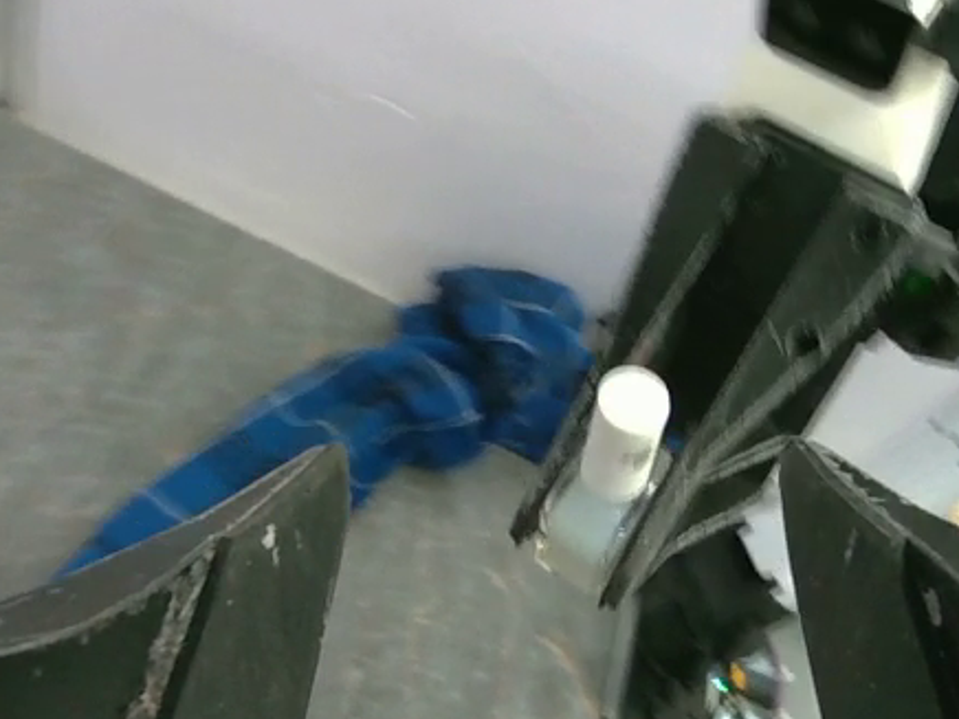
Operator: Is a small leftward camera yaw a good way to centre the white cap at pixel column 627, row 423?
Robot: no
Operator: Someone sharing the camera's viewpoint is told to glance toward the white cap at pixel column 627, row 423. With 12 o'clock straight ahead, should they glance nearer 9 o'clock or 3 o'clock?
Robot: 3 o'clock
